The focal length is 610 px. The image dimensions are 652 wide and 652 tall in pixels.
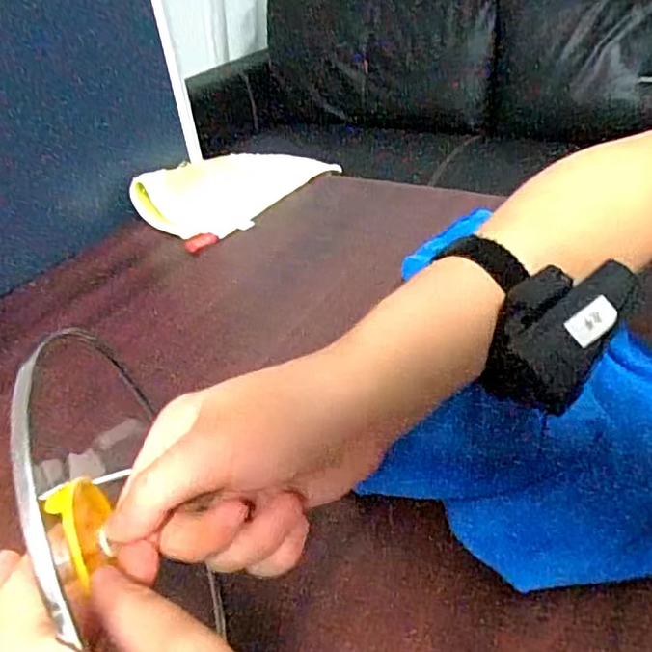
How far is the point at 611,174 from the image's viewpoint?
1.036 feet

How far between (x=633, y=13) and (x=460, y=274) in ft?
5.555

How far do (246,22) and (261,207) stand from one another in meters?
1.902

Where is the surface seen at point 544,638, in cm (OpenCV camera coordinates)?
(9.6, 13.7, 26.8)

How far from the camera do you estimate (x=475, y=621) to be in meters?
0.277

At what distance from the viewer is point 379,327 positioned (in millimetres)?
250

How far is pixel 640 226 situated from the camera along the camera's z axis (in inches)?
12.16

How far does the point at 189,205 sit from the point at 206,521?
489 millimetres

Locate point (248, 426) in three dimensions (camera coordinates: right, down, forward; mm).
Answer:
(-28, 36, 220)

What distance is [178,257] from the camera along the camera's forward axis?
60.6 centimetres

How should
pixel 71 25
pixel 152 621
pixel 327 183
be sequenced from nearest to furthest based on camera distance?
pixel 152 621
pixel 71 25
pixel 327 183

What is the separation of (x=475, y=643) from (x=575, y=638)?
4.3 cm

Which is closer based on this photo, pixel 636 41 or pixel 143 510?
pixel 143 510

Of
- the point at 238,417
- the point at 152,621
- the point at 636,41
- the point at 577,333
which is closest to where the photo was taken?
the point at 152,621

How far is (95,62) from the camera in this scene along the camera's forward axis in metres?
0.630

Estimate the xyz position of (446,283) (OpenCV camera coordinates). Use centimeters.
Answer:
(5.3, -1.9, 27.1)

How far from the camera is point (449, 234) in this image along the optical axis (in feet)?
1.656

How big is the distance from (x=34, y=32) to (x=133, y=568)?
1.864ft

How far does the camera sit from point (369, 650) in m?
0.271

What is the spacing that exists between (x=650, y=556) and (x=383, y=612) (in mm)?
125

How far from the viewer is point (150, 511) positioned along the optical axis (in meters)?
0.225

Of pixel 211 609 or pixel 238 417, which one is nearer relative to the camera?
pixel 238 417

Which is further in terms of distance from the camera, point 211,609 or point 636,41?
point 636,41
